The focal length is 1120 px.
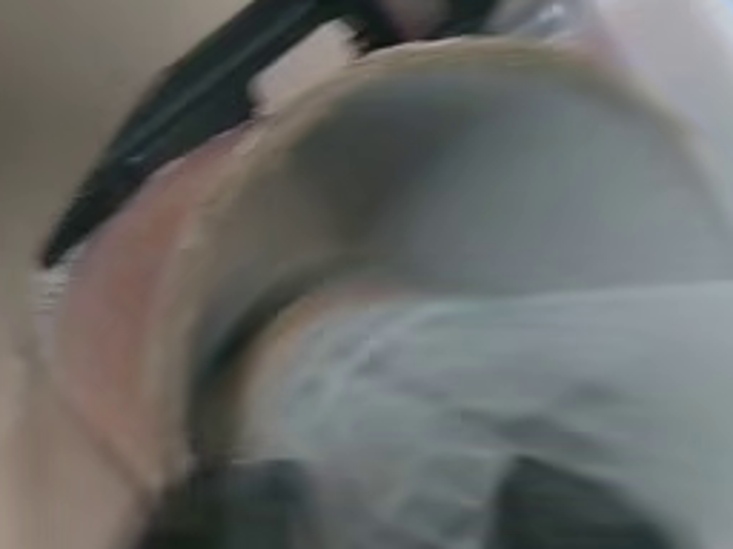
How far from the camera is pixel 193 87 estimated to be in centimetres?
18.7

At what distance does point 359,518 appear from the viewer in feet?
0.350

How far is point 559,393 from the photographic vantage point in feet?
0.386

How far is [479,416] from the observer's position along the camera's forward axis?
113 millimetres

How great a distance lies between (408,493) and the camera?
0.108m

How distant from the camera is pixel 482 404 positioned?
0.114 meters

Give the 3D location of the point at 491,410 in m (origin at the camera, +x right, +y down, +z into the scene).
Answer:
(0.013, 0.014, 0.114)

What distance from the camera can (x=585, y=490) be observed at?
3.68 inches

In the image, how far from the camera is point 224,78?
187mm

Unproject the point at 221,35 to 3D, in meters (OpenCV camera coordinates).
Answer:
(-0.024, -0.039, 0.189)

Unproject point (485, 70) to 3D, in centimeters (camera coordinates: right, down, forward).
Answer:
(1.3, -2.2, 12.4)

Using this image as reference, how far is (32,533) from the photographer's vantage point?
0.205 m
